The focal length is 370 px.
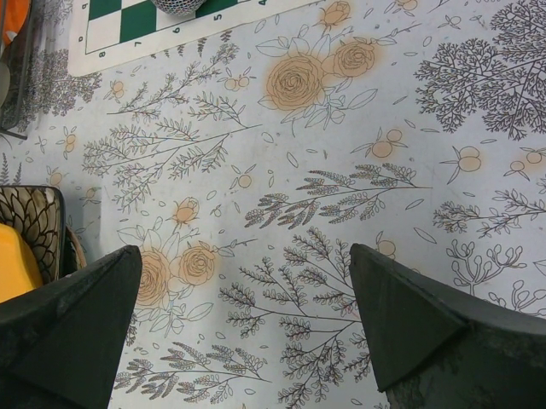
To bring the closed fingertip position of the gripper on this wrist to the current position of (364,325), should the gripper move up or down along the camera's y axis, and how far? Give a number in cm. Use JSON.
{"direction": "down", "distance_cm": 2.3}

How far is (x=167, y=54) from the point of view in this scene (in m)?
0.296

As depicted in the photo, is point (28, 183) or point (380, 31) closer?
point (380, 31)

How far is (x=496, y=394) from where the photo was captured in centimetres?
6.5

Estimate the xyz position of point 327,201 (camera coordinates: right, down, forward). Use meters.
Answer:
(0.033, -0.002, 0.231)

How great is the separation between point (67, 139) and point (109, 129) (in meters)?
0.045

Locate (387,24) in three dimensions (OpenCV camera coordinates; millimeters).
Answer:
(75, -118, 248)

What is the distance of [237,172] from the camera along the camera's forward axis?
253 millimetres

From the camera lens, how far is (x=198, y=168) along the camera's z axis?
0.263m

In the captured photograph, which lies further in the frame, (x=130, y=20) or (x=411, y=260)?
(x=130, y=20)

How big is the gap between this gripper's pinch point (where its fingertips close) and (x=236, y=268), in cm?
9.2

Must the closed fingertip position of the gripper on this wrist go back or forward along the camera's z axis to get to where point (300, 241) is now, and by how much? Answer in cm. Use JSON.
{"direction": "forward", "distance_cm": 8.2}

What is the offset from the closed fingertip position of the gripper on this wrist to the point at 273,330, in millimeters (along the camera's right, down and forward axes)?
(12, 56, 73)

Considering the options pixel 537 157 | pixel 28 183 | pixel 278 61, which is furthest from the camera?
pixel 28 183

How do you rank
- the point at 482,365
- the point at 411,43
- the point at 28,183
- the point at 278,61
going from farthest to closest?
the point at 28,183 > the point at 278,61 > the point at 411,43 > the point at 482,365

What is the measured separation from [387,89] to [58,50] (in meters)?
0.303

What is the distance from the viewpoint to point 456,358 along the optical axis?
0.076m

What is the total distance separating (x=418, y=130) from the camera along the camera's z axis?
0.226 m

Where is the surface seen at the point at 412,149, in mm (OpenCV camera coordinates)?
(82, -33, 225)

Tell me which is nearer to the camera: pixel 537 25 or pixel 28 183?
pixel 537 25

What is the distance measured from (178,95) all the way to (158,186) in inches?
2.91

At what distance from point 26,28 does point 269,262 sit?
346 mm

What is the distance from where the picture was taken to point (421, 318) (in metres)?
0.091

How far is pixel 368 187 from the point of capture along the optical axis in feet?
0.742

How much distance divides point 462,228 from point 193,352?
0.176 metres

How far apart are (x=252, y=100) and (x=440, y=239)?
0.498 feet

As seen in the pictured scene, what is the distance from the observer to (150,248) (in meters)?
0.259
